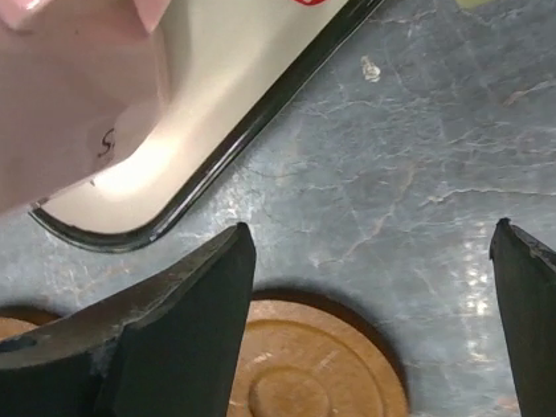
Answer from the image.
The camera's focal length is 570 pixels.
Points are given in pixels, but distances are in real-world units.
distance from pixel column 244, row 372 to pixel column 179, row 236	7 cm
pixel column 110, row 338 depth estimate	8 cm
pixel column 219, row 19/pixel column 244, row 372 farther from lens	pixel column 244, row 372
measured depth of pixel column 147, row 220	26 cm
camera-to-pixel column 115, row 321 distance	9 cm
pixel column 179, row 277 range from camera	11 cm
Euclidean distance pixel column 219, row 19 to pixel column 147, row 220	9 cm
